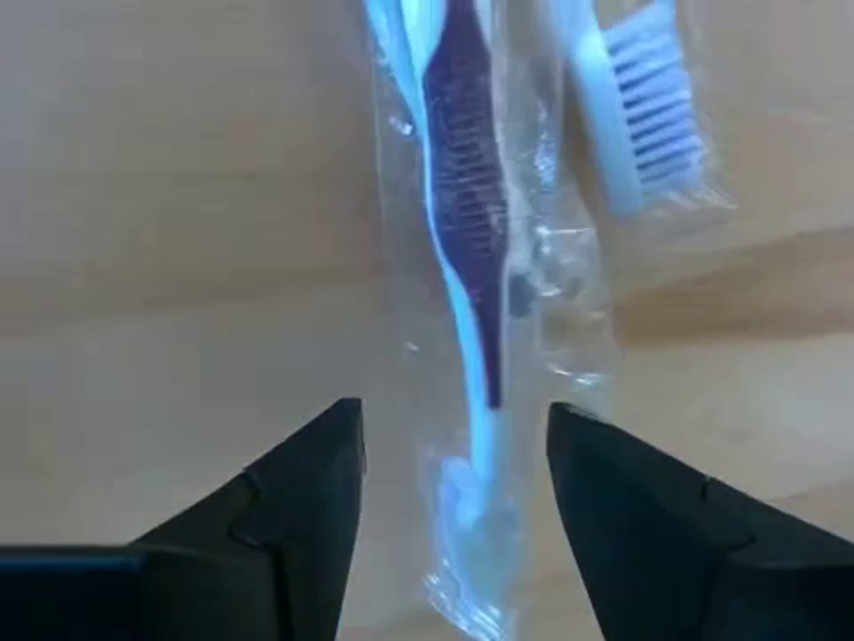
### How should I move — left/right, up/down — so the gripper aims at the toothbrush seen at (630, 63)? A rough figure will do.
29 millimetres right and 64 millimetres up

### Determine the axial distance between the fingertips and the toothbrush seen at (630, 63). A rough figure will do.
11 millimetres

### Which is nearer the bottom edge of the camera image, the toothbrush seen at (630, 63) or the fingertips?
the fingertips

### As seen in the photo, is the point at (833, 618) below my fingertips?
yes

